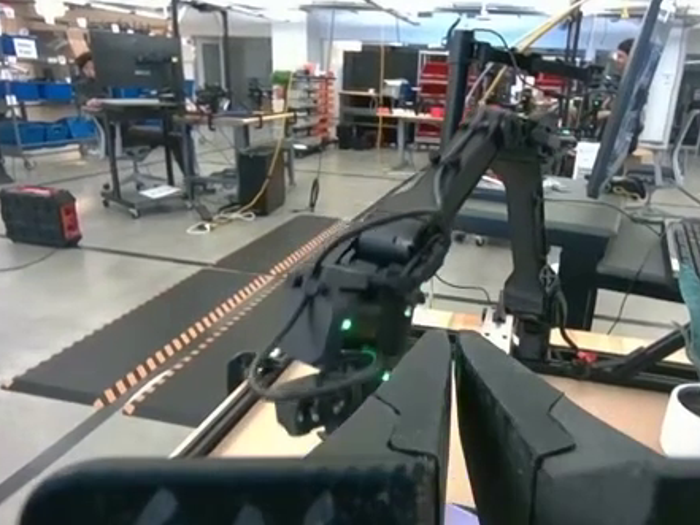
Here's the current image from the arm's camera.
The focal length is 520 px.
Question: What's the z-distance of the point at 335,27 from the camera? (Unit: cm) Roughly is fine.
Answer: 508 centimetres

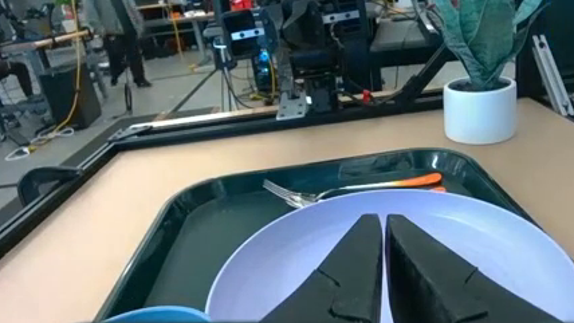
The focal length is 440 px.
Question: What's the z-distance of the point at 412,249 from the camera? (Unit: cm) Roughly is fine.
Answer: 8 centimetres

